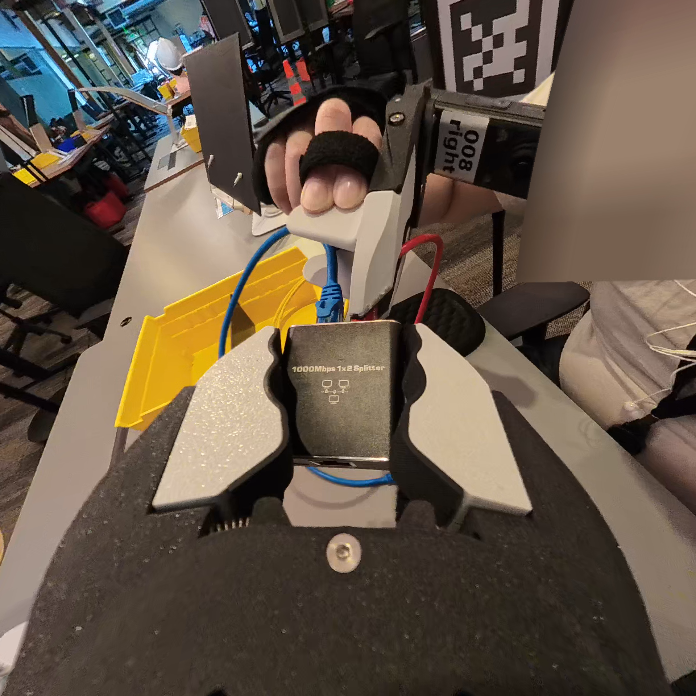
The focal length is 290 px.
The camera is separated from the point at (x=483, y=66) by 55.2cm.
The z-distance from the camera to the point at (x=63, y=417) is 56.4cm.
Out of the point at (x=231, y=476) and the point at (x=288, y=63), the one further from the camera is the point at (x=288, y=63).
